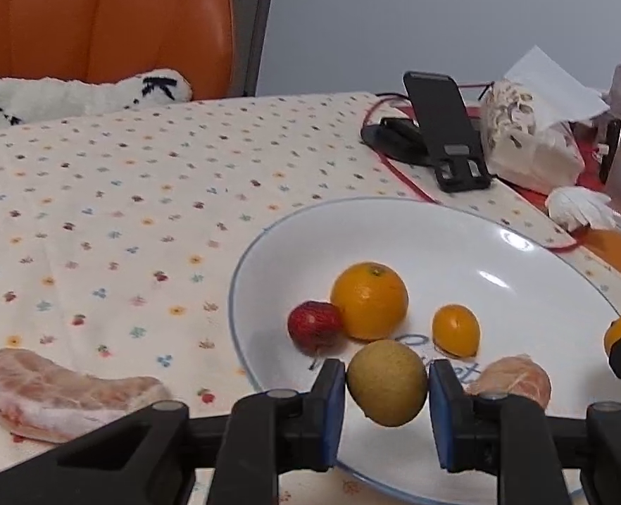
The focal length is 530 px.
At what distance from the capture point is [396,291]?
25.4 cm

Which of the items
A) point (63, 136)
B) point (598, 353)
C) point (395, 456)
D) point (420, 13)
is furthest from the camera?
point (420, 13)

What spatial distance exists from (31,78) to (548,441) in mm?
834

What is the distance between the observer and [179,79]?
661 mm

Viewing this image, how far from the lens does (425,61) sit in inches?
46.28

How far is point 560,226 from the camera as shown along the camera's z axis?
1.352 ft

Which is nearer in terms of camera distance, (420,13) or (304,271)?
(304,271)

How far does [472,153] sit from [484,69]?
2.260ft

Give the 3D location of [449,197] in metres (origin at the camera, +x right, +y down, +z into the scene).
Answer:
(0.115, -0.046, 0.426)

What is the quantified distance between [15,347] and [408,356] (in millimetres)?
193

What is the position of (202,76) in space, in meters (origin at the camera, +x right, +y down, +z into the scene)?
(-0.150, -0.234, 0.669)

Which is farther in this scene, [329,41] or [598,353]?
[329,41]

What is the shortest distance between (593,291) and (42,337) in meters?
0.30

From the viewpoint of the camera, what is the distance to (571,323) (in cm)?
27.2

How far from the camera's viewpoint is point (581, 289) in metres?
0.28

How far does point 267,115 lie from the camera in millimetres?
510

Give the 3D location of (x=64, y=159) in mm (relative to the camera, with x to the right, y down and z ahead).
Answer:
(-200, -72, 384)

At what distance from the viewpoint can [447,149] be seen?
44.2 centimetres

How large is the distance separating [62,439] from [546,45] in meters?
1.02

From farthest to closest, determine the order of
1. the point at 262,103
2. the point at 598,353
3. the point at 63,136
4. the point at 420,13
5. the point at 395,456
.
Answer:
the point at 420,13 > the point at 262,103 > the point at 63,136 > the point at 598,353 > the point at 395,456

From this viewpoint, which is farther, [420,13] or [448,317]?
[420,13]

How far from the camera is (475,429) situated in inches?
4.02

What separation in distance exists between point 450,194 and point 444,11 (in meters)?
0.85
